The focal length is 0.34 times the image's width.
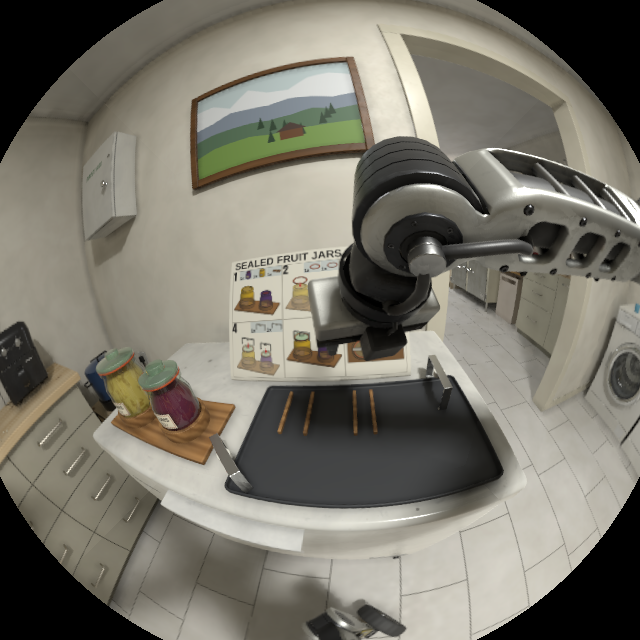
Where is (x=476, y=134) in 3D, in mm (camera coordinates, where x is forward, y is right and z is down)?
(1488, 2036, -2413)

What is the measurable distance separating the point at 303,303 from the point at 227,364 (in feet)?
0.945

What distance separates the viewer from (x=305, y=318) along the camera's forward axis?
473 mm

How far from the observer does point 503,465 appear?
180mm

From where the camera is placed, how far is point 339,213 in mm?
625

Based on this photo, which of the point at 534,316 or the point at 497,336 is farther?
the point at 497,336

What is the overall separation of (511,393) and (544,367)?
689 mm

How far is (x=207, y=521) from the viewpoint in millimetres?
180

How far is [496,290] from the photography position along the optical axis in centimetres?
236.4

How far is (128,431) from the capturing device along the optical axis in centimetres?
29.0

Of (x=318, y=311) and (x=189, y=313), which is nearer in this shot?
(x=318, y=311)

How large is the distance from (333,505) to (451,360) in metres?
0.415

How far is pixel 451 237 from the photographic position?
6.8cm

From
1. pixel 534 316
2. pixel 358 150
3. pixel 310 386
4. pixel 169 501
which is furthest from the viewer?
pixel 534 316

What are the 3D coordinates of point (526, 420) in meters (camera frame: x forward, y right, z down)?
(0.879, 1.443, 0.702)

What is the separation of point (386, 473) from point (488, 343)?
237.2 cm

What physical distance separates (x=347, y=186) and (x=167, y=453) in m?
0.827

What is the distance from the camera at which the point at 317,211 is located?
0.629m

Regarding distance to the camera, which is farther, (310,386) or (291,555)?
(291,555)

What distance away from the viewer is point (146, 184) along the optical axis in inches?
23.80

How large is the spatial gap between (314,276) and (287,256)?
0.285 ft

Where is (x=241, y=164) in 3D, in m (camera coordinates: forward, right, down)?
(0.557, -0.264, -0.524)

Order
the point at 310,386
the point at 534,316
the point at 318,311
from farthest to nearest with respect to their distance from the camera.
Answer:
the point at 534,316 > the point at 310,386 > the point at 318,311
